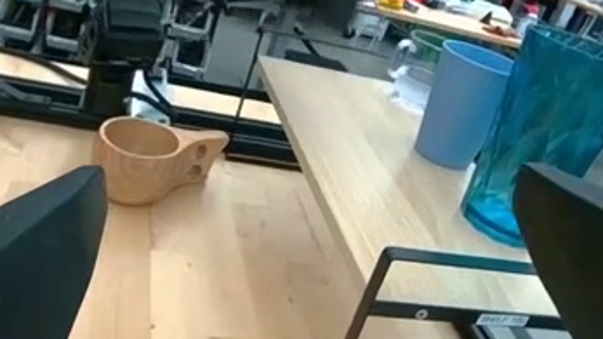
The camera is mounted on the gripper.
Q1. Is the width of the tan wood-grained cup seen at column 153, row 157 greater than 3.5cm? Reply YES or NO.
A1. YES

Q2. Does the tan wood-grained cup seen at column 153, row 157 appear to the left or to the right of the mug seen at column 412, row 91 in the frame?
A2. left

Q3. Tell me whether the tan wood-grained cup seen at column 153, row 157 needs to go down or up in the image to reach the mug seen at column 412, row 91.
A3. up

